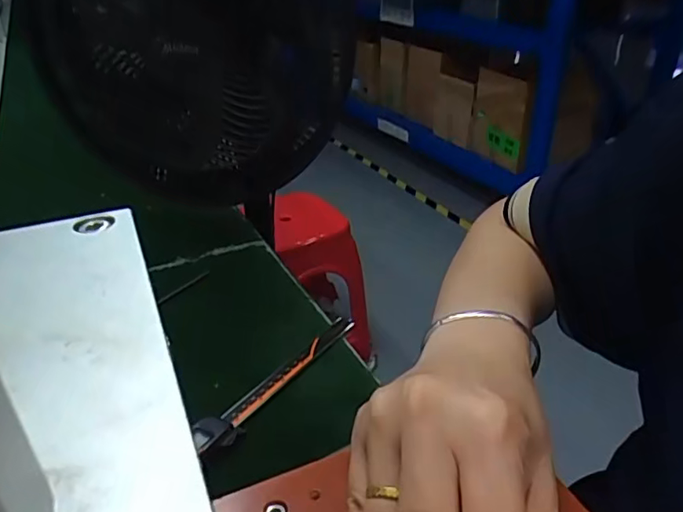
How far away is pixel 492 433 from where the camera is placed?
171 mm

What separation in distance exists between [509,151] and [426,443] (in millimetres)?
1648

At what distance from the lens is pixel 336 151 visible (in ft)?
5.80

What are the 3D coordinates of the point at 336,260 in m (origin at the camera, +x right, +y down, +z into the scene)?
(-0.011, 0.009, 1.126)

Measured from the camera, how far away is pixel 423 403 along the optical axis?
18.1cm

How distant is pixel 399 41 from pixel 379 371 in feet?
2.49

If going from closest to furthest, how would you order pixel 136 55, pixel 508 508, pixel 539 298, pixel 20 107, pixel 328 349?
pixel 508 508 < pixel 539 298 < pixel 328 349 < pixel 136 55 < pixel 20 107

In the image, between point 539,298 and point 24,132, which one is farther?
point 24,132

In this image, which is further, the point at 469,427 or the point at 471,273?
the point at 471,273

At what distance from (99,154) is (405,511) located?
53.6 centimetres

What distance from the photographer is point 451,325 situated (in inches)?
10.27

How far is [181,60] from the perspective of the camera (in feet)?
1.54

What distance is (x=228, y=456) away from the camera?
0.35 m

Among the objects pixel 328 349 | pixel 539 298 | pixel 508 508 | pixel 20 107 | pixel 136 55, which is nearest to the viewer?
pixel 508 508

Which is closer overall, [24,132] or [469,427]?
[469,427]

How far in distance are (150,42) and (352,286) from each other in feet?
2.51

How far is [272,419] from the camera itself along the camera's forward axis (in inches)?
15.17

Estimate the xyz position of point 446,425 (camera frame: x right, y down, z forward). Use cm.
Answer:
(3.4, 5.4, 17.5)

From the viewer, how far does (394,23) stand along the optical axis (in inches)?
43.98

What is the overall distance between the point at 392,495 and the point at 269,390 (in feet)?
0.77

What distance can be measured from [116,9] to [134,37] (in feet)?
0.09

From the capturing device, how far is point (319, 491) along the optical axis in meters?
0.22

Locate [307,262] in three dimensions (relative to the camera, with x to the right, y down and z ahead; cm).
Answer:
(-6.9, 1.3, 109.5)
